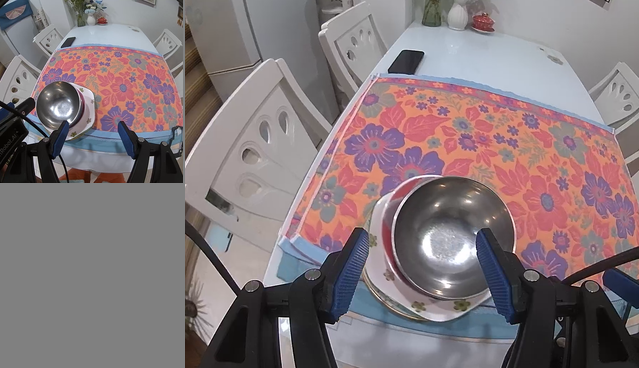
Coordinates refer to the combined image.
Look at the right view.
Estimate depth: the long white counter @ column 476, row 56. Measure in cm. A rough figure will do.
65 cm

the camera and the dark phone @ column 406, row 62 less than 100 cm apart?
Yes

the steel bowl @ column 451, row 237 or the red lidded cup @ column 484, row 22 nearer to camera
The steel bowl

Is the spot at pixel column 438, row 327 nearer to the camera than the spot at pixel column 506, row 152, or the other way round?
The spot at pixel column 438, row 327

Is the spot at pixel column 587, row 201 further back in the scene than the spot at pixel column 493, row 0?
No

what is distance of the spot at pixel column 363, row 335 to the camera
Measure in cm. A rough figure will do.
25 cm

